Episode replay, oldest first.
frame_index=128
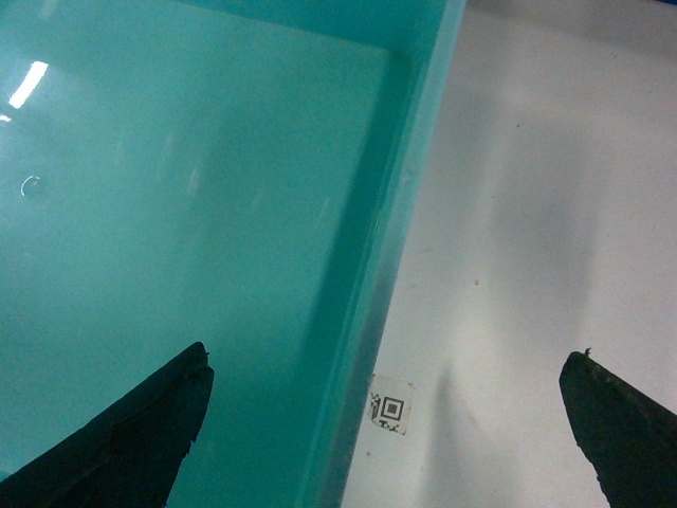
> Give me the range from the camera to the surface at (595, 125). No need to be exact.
It's roughly 19cm from the lens.
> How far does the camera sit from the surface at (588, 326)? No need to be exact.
It's 17cm away.
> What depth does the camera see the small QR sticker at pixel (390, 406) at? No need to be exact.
Estimated at 16cm.
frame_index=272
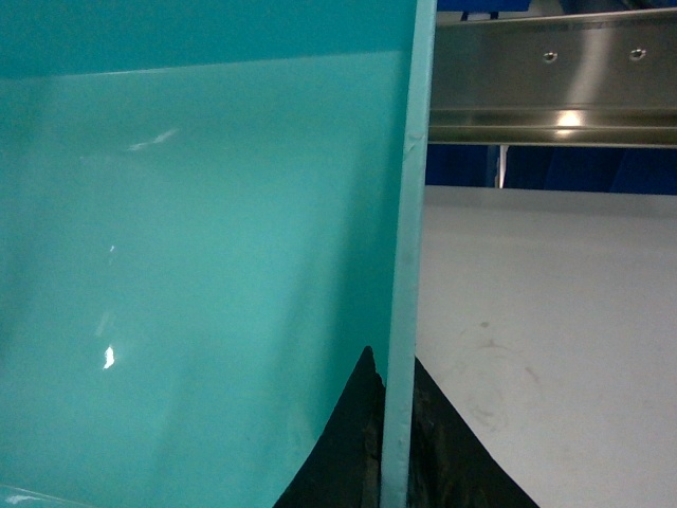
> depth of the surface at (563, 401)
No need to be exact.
Its depth is about 31cm.
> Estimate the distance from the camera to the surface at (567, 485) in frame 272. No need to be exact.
Looks like 29cm.
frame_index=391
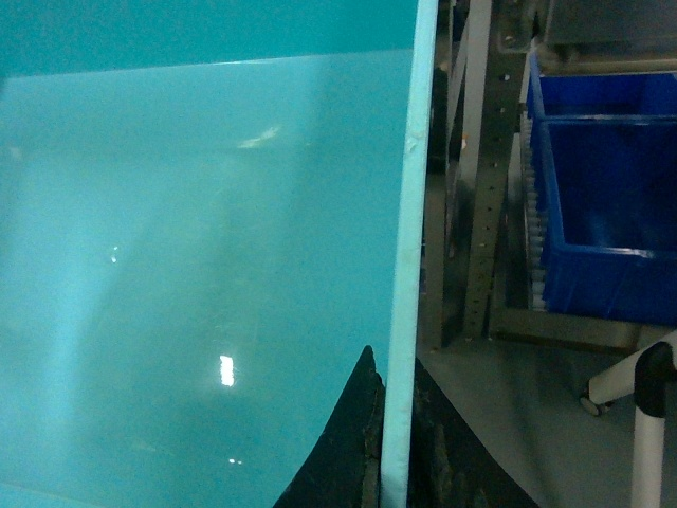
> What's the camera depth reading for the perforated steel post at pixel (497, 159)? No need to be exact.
Its depth is about 68cm.
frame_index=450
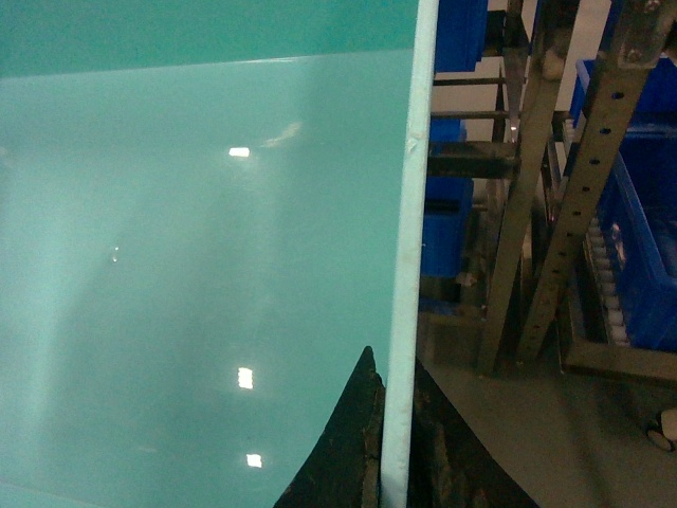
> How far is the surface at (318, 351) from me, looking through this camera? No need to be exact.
17cm.
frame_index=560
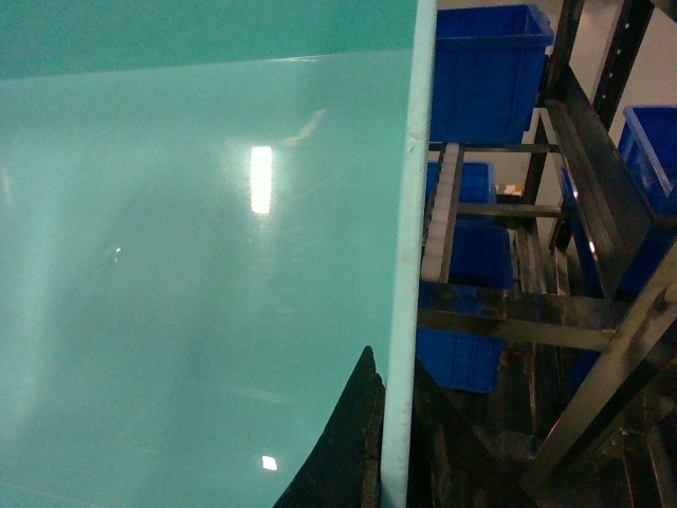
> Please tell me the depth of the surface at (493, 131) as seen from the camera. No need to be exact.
Around 81cm.
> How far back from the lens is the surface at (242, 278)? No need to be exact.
19cm from the camera.
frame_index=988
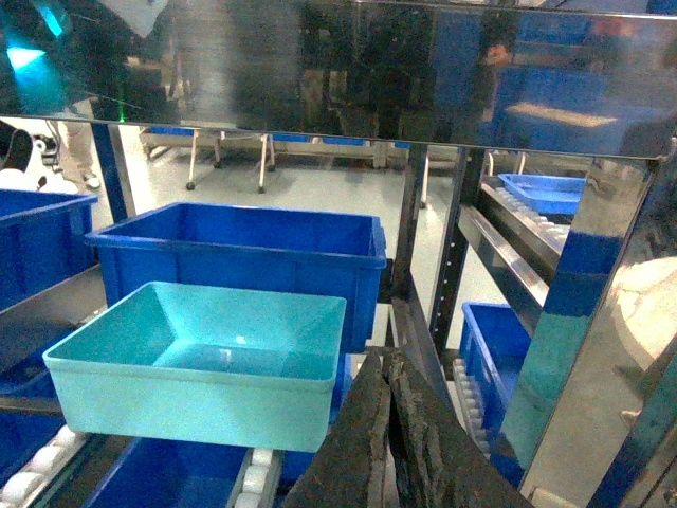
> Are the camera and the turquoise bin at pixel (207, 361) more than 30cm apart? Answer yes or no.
Yes.
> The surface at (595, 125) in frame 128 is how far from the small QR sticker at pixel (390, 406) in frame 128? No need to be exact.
Straight line: 16cm.
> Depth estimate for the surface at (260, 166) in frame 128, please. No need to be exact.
Looks like 19cm.
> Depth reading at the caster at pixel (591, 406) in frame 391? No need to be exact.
Depth: 93cm.
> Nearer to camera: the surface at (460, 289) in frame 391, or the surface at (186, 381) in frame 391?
Closer: the surface at (186, 381) in frame 391
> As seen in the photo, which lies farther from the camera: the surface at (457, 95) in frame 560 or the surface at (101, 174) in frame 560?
That's the surface at (457, 95) in frame 560.
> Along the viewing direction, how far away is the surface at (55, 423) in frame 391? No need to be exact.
Its depth is about 19cm.
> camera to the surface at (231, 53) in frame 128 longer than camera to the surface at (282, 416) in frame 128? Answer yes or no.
Yes.
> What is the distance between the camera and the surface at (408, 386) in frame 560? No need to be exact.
About 8cm from the camera.
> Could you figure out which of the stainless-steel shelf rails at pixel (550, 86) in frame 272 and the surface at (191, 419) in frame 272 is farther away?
The stainless-steel shelf rails at pixel (550, 86) in frame 272 lies farther out.
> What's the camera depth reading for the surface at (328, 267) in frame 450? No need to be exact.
Roughly 18cm from the viewpoint.
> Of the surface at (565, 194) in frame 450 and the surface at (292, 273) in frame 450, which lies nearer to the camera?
The surface at (292, 273) in frame 450 is the nearer one.
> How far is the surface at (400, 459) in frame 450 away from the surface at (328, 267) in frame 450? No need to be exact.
Straight line: 12cm.
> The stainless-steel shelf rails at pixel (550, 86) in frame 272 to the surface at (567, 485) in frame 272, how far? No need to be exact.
About 28cm, straight-line.
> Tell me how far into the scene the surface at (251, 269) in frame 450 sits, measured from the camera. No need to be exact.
Approximately 19cm.
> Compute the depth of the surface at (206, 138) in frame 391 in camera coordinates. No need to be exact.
It's about 21cm away.
